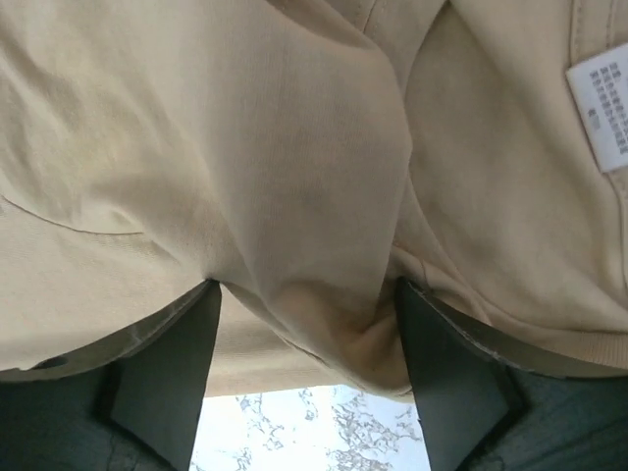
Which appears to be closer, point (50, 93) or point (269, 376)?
point (50, 93)

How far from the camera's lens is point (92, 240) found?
0.175 m

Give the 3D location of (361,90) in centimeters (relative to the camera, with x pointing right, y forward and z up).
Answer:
(1.4, 10.9, 4.2)

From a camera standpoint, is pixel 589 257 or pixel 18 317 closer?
pixel 589 257

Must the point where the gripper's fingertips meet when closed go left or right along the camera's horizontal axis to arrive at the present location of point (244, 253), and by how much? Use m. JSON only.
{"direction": "left", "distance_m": 0.021}

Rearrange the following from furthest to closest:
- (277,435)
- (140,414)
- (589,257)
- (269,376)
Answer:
(277,435) > (269,376) > (589,257) > (140,414)

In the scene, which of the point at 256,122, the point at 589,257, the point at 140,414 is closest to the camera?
the point at 140,414

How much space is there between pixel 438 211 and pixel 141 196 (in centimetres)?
11.3

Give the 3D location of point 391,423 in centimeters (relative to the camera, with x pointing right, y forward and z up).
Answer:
(3.9, 18.8, -9.2)

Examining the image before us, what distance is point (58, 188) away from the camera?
0.166 metres

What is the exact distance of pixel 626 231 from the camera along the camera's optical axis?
5.05 inches

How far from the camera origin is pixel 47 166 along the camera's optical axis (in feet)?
0.530

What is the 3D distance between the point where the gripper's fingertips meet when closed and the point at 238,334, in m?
0.048

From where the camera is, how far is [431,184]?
134mm

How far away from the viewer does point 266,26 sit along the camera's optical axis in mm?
101

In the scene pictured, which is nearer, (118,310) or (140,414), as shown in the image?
(140,414)

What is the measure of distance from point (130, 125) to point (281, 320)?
3.64 inches

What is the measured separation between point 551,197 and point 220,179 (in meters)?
0.111

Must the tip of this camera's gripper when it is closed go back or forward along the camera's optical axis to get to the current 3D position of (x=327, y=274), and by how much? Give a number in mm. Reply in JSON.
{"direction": "back", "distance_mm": 18}

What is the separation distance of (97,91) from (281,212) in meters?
0.086

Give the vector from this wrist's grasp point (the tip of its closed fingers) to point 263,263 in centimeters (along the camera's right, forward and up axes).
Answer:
(-1.4, -2.2, 1.2)

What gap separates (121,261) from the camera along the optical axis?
0.177 meters

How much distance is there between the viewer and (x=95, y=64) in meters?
0.137

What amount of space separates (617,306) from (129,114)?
19.5 cm

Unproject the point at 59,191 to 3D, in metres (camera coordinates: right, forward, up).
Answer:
(-0.111, 0.167, 0.020)

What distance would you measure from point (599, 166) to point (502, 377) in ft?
0.303

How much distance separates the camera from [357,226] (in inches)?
4.89
